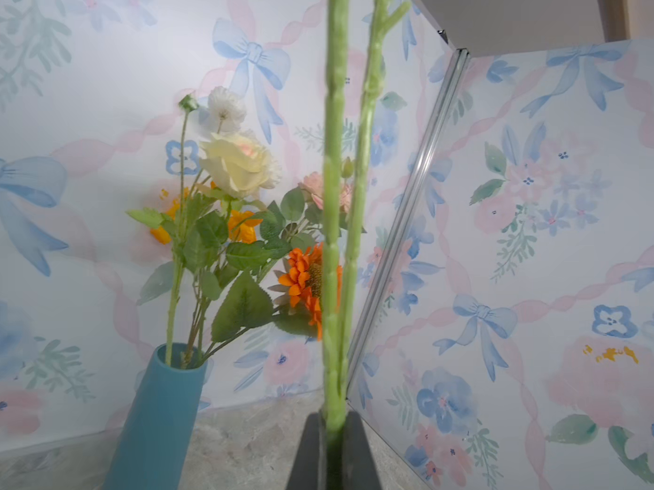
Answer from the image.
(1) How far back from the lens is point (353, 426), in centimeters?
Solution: Depth: 8.4 centimeters.
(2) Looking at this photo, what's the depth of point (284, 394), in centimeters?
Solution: Depth: 83.4 centimeters.
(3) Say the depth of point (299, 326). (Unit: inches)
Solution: Close to 13.3 inches.
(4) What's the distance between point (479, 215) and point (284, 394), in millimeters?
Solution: ~659 millimeters
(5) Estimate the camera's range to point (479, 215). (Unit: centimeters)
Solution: The depth is 76.8 centimeters.
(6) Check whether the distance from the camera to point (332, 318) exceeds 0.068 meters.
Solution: yes
